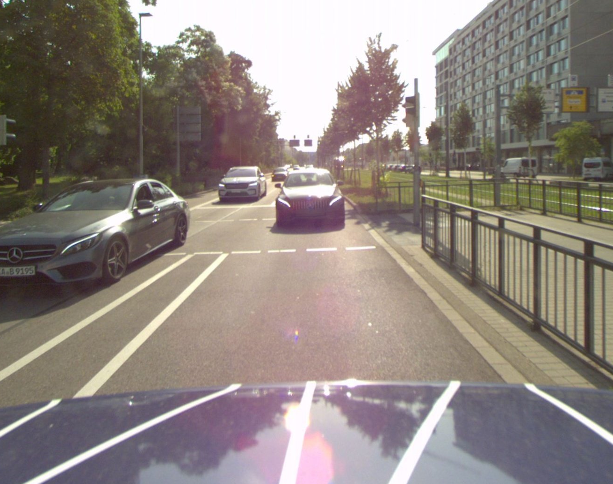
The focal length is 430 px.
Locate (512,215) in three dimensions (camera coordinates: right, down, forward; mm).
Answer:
(5859, -773, 12083)

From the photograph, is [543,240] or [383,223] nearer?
[543,240]

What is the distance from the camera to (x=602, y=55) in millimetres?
52392

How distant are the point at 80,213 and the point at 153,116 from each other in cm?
1667

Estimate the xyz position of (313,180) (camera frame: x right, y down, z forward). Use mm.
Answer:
(193, -1799, 12242)

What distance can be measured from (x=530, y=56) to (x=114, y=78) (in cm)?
6814

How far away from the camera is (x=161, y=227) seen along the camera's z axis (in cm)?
766

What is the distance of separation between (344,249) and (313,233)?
216 cm

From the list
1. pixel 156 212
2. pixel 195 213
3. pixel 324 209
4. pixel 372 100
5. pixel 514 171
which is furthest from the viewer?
pixel 514 171

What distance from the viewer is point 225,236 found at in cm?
1064

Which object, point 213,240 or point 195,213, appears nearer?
point 213,240

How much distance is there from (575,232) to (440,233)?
457 centimetres

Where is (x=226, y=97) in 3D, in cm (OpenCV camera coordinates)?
(-619, -1117, 3169)

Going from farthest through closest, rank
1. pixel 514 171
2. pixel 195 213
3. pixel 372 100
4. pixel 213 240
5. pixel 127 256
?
pixel 514 171 > pixel 372 100 > pixel 195 213 > pixel 213 240 > pixel 127 256

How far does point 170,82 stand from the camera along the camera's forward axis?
100 feet

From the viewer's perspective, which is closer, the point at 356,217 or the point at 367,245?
the point at 367,245

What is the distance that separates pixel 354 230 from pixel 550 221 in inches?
200

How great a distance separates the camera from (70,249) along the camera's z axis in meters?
5.46

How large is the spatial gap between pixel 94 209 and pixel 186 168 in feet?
79.7

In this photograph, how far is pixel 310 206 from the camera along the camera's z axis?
10.7m

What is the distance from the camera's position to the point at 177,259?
26.9ft

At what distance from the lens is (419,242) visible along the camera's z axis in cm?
880

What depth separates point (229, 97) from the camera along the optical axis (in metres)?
30.7
